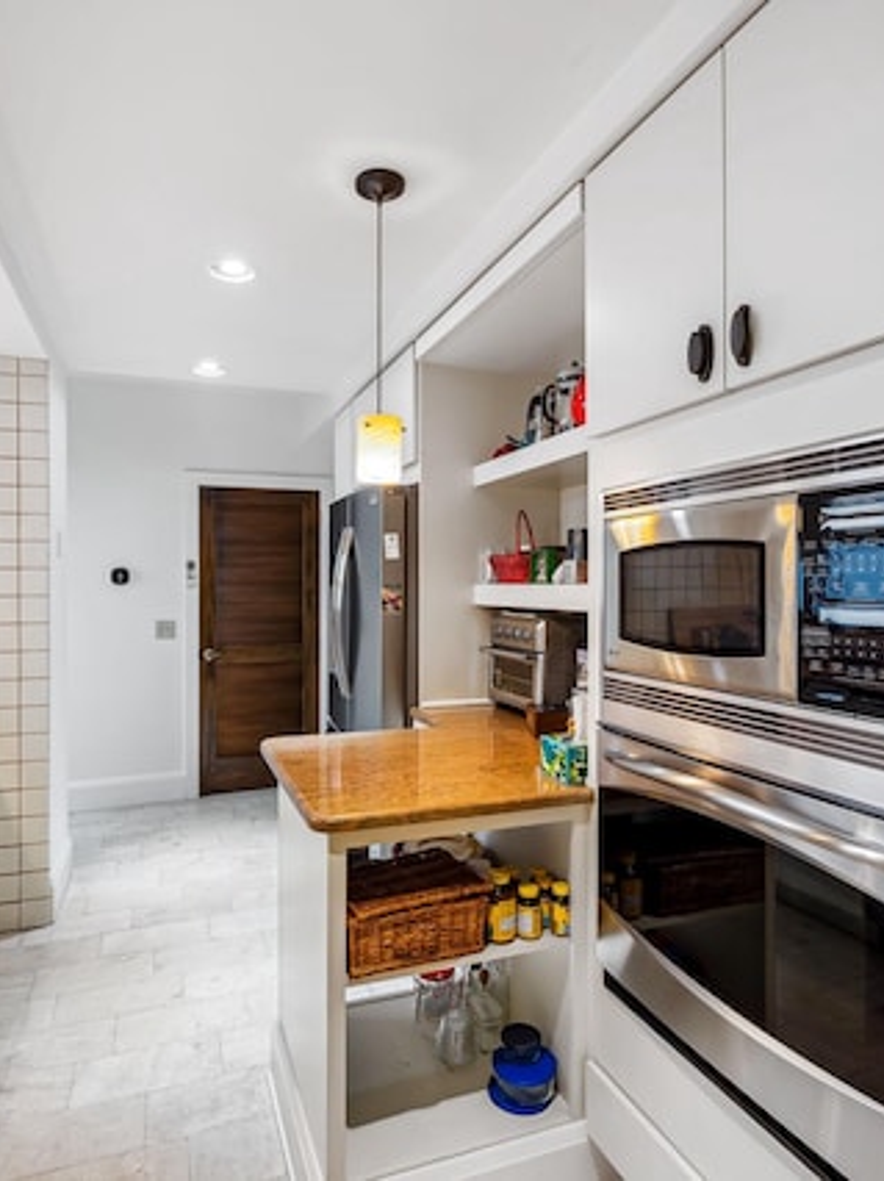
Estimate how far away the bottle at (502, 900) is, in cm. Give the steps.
Endpoints: (503, 866), (502, 944)
True size ≈ 17.7 cm
Size in the image = √((503 - 502)² + (944 - 866)²) = 78 px
Focal length ≈ 710 px
Depth = focal length × true size / size in the image = 710 × 17.7 / 78 = 161.1 cm
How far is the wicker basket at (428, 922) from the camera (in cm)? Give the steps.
Endpoints: (346, 914), (489, 914)
True size ≈ 30.6 cm
Size in the image = 489 - 346 = 143 px
Depth = focal length × true size / size in the image = 710 × 30.6 / 143 = 151.9 cm
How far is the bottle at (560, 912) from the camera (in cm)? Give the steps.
Endpoints: (560, 879), (560, 937)
True size ≈ 13.6 cm
Size in the image = 937 - 879 = 58 px
Depth = focal length × true size / size in the image = 710 × 13.6 / 58 = 166.5 cm
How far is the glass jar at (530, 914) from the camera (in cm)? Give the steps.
Endpoints: (531, 880), (530, 940)
True size ≈ 13.8 cm
Size in the image = √((531 - 530)² + (940 - 880)²) = 60 px
Depth = focal length × true size / size in the image = 710 × 13.8 / 60 = 163.3 cm
